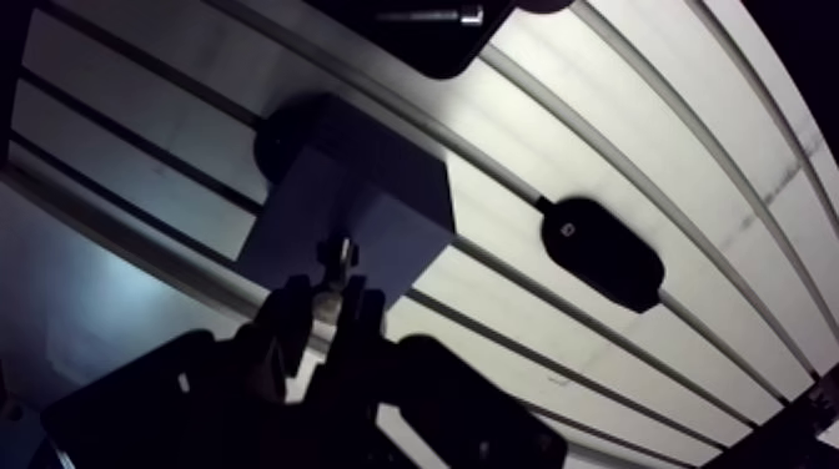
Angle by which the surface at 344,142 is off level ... 90°
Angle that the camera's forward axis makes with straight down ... 34°
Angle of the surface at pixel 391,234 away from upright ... 88°
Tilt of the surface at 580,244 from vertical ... 67°
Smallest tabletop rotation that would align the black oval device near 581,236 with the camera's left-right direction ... 28°
